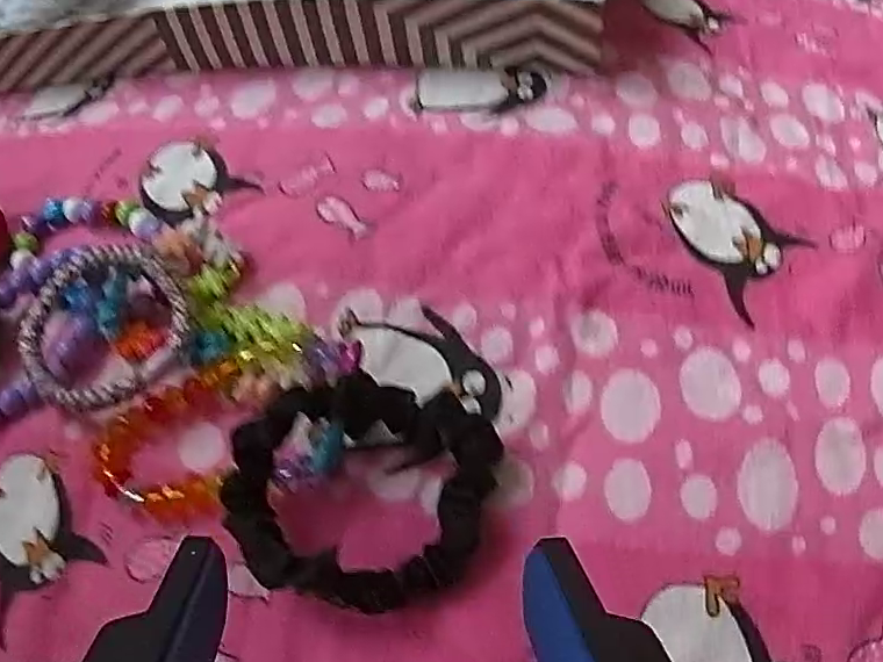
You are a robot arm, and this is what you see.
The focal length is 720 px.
Question: Quick one: the black scrunchie at column 430, row 429 wider than 100 mm?
Answer: no

Question: Picture-wise, does getting the black scrunchie at column 430, row 429 to the striped box at column 386, row 30 require moving it down or up?
Answer: up

